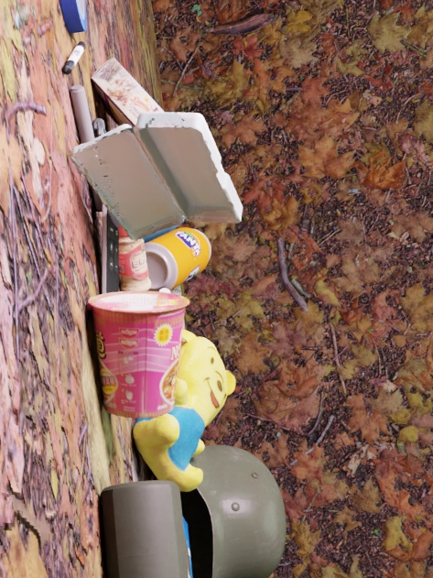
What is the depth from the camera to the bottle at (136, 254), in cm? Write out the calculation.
Edge pixels: (119, 225), (127, 291)
Real size across the line of sight ≈ 8.4 cm
Size in the image = √((127 - 119)² + (291 - 225)²) = 66 px
Focal length ≈ 840 px
Distance from the camera = focal length × real size / size in the image = 840 × 8.4 / 66 = 106.9 cm
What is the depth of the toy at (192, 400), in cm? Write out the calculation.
Edge pixels: (218, 353), (155, 476)
Real size across the line of sight ≈ 17.9 cm
Size in the image = √((218 - 155)² + (476 - 353)²) = 138 px
Distance from the camera = focal length × real size / size in the image = 840 × 17.9 / 138 = 109.0 cm
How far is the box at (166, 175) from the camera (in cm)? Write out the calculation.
Edge pixels: (101, 200), (218, 149)
Real size across the line of sight ≈ 13.1 cm
Size in the image = √((218 - 101)² + (200 - 149)²) = 128 px
Distance from the camera = focal length × real size / size in the image = 840 × 13.1 / 128 = 86.0 cm
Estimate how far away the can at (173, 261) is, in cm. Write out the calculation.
Edge pixels: (145, 251), (211, 251)
Real size across the line of sight ≈ 10.0 cm
Size in the image = 211 - 145 = 66 px
Distance from the camera = focal length × real size / size in the image = 840 × 10.0 / 66 = 127.3 cm
